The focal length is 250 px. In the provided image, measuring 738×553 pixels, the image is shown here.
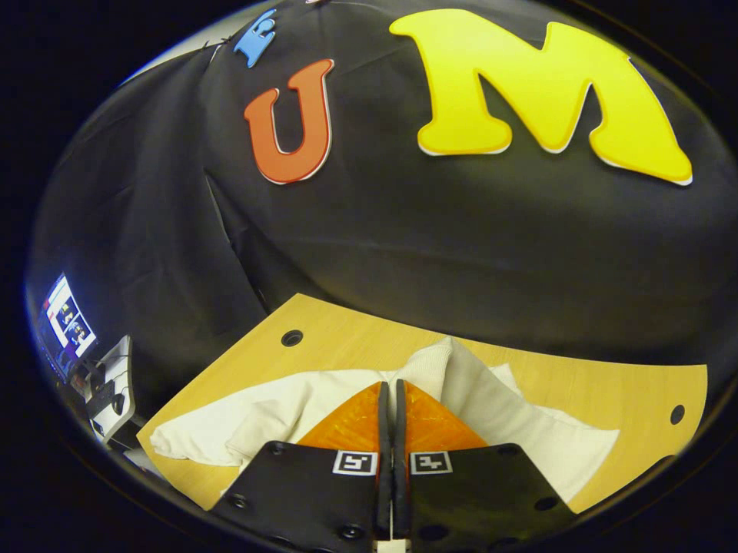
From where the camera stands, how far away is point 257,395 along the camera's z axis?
387 mm

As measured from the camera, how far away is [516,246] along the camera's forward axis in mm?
283

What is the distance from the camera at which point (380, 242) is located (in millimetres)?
431

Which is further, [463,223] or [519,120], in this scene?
[463,223]

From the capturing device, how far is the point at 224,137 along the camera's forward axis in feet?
1.721

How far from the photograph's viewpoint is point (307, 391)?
38.7cm

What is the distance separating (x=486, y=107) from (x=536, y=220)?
0.175m

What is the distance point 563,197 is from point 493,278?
0.171 meters

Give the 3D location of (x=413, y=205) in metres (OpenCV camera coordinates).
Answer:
(0.065, -0.122, 0.352)

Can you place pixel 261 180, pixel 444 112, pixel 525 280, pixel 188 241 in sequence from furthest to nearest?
pixel 188 241 → pixel 261 180 → pixel 525 280 → pixel 444 112

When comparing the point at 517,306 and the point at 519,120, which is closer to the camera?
the point at 519,120

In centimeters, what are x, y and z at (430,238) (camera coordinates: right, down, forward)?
(9.4, -6.7, 36.4)

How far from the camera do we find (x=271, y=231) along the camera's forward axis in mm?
629

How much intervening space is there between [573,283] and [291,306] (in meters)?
0.649

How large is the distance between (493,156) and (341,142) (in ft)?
0.817

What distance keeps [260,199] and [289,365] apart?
0.471 metres

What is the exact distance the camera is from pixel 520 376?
0.313 metres

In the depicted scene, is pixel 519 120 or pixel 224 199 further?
pixel 224 199

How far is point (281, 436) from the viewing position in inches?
11.53

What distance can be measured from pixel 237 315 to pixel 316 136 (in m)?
0.762

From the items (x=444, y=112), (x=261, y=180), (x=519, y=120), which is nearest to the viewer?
(x=519, y=120)

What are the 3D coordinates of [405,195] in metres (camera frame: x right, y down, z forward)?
(0.053, -0.138, 0.349)

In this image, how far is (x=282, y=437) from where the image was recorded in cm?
29.2
